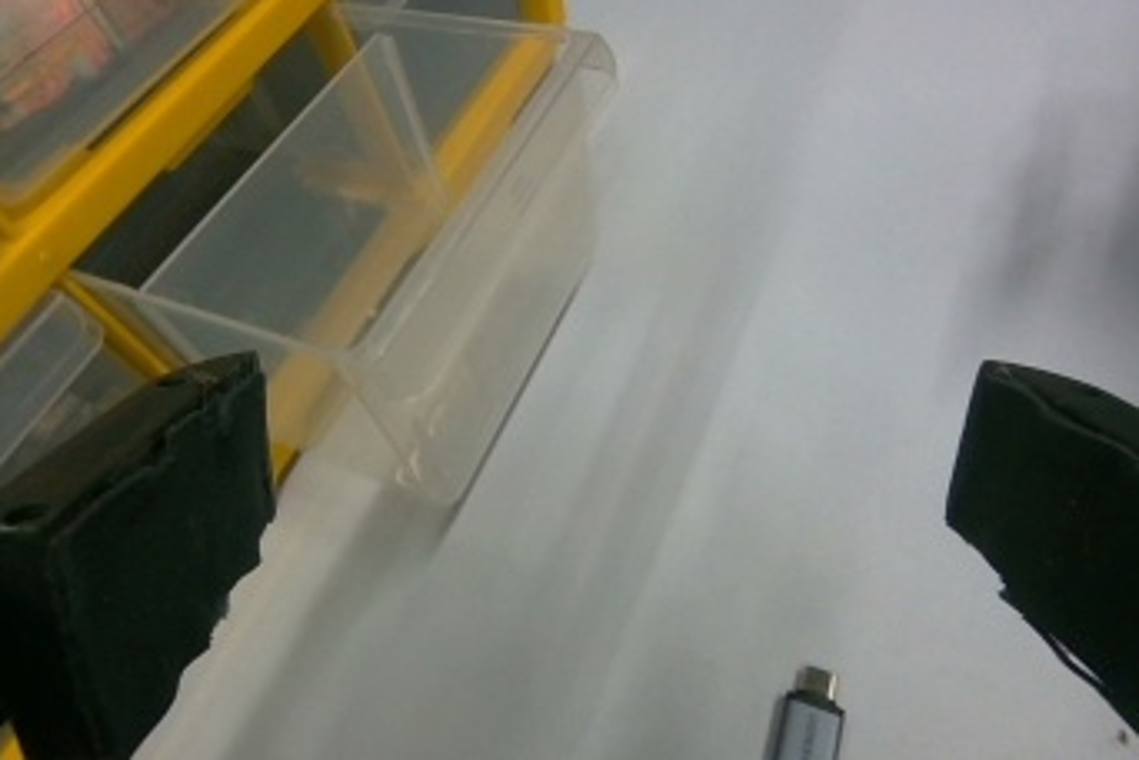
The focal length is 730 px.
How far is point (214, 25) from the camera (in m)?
0.195
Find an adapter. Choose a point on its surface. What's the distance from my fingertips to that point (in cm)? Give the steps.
Where the fingertips would meet: at (604, 408), depth ≈ 11.4 cm
Adapter: at (804, 721), depth ≈ 18.2 cm
Ahead = object depth - fingertip depth = 18.2 - 11.4 = 6.8 cm
Right of the fingertips ≈ 5.7 cm
Down from the fingertips ≈ 8.4 cm
Total distance = sqrt(ahead^2 + right^2 + down^2) = sqrt(6.8^2 + 5.7^2 + 8.4^2) = 12.2 cm
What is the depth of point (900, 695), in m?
0.184
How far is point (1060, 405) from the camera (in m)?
0.075
